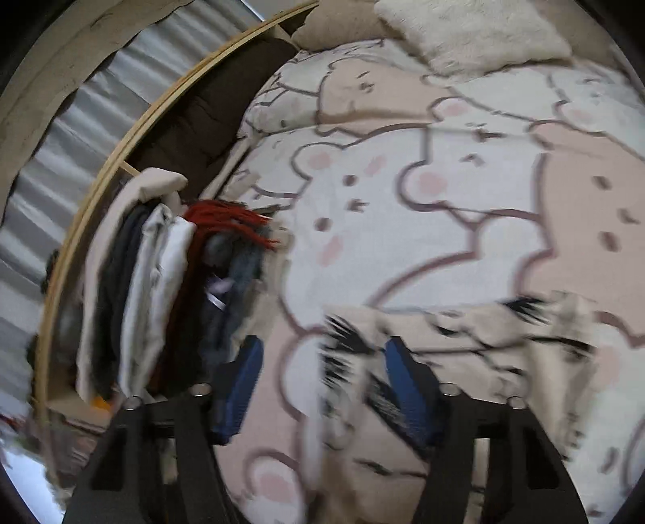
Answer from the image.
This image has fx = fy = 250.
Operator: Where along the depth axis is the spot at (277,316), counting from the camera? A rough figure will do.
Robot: It's roughly 31cm from the lens.
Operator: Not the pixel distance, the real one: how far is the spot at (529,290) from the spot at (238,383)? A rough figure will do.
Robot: My estimate is 23cm.
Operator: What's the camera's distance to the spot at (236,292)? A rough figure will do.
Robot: Depth: 32cm.
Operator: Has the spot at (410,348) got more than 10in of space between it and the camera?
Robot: No
